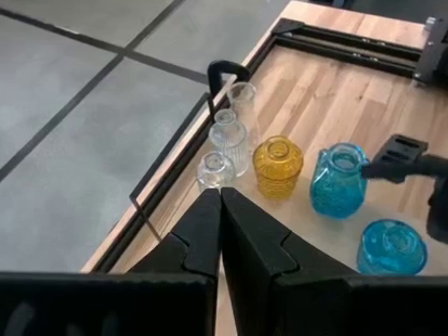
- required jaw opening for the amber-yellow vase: 0.065 m.
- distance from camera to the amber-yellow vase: 0.489 m.
